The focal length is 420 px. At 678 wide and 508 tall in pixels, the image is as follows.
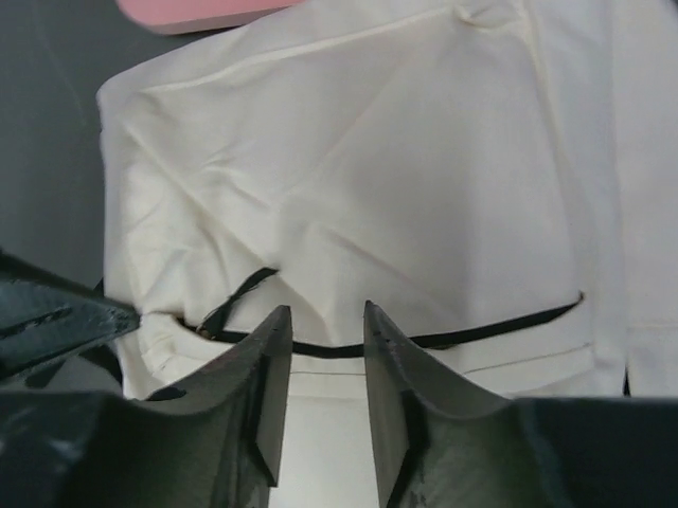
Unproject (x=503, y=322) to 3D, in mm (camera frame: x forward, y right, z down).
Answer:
(184, 73, 29)

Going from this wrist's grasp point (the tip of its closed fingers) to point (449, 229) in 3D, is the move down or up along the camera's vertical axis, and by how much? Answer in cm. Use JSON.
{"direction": "up", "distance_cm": 3.3}

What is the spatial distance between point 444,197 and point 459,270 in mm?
34

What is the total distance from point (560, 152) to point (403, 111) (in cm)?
7.5

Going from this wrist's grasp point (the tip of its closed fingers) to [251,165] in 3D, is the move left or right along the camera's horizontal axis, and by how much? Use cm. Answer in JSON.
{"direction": "left", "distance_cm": 4.3}

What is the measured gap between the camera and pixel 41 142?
1.559 ft

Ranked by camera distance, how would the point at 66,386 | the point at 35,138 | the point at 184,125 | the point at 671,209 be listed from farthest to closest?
the point at 35,138
the point at 66,386
the point at 184,125
the point at 671,209

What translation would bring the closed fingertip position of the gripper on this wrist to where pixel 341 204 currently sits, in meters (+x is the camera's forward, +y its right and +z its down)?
(0.053, 0.005, -0.046)

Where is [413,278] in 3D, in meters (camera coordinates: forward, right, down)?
(0.193, 0.035, 0.010)

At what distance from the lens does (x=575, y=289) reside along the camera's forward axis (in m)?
0.184

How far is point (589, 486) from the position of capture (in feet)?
0.099

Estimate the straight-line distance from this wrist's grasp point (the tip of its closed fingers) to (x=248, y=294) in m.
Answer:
0.080

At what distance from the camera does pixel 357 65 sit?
0.696 ft

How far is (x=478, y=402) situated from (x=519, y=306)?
0.129 m

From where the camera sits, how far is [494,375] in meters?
0.184

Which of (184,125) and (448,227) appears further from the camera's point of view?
(184,125)

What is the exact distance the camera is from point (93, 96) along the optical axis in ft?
1.462

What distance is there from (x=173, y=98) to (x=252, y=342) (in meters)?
0.200

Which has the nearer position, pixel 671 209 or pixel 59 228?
pixel 671 209

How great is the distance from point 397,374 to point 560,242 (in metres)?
0.135

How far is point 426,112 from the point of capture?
0.198 m

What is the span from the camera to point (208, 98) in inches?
9.48

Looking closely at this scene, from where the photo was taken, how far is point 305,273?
206 millimetres

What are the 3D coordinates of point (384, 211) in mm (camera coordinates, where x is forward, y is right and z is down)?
(199, 22, -22)

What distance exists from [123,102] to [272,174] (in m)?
0.121

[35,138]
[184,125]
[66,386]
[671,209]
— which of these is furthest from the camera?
[35,138]

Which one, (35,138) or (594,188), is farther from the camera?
(35,138)
